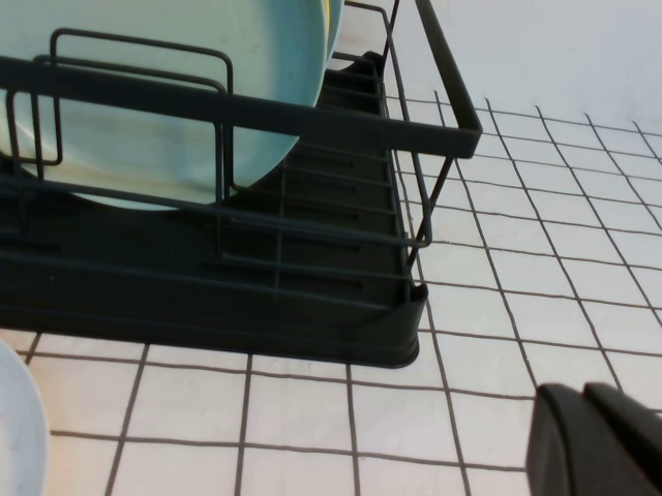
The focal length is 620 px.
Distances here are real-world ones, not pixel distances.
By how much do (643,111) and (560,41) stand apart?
0.12 meters

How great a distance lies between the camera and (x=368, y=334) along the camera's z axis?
1.013 ft

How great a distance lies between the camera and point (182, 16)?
0.29 meters

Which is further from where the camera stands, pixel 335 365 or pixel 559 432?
pixel 335 365

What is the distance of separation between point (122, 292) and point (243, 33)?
134 millimetres

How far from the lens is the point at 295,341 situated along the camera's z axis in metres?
0.31

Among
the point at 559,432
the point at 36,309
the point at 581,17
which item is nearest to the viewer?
the point at 559,432

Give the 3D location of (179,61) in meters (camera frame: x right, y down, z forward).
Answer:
(-0.070, -0.095, 0.306)

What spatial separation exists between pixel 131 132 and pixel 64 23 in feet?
0.19

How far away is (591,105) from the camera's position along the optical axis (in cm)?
59.7

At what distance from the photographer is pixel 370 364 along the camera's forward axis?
1.039 feet

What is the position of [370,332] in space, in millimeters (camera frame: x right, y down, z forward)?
(24, 38, 308)

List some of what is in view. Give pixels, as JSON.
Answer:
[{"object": "gridded table", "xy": [537, 258]}]

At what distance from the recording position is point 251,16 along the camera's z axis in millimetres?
293

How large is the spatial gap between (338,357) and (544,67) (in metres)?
0.39

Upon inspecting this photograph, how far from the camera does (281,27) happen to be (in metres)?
0.29

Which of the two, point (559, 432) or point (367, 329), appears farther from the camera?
point (367, 329)

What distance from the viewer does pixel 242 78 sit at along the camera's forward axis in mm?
307
